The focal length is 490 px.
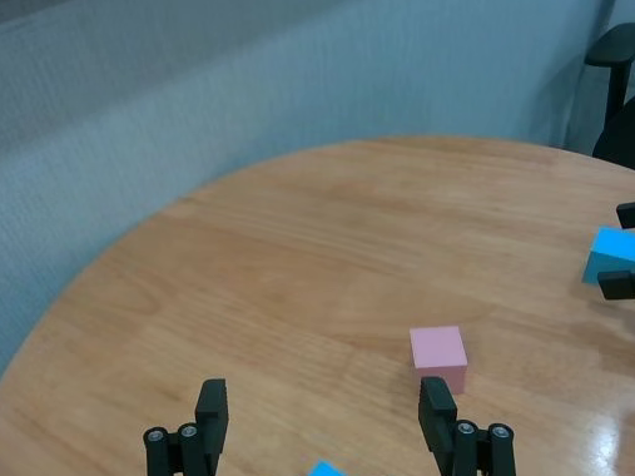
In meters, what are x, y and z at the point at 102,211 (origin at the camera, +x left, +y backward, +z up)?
(0.211, -0.472, 0.027)

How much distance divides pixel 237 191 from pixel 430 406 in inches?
15.73

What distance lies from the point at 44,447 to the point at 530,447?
1.000ft

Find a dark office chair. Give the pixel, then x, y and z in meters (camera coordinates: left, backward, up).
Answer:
(629, 46), at (-0.644, -1.060, 0.395)

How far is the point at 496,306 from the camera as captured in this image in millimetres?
358

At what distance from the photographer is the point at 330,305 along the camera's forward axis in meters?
0.381

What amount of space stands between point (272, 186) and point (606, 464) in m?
0.376

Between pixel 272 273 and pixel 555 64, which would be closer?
pixel 272 273

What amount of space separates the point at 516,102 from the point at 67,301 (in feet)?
3.206

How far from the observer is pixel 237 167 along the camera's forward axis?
579 mm

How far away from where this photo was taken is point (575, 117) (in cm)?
136.5

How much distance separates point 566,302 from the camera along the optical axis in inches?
13.91

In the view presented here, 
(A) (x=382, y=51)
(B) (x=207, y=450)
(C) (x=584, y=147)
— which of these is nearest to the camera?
(B) (x=207, y=450)

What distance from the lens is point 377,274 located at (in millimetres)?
400

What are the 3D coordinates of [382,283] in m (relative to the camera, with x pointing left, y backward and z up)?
(-0.051, -0.391, -0.036)

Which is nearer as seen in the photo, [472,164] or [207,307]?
[207,307]

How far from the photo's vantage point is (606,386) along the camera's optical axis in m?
0.300

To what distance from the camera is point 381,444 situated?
0.288 metres
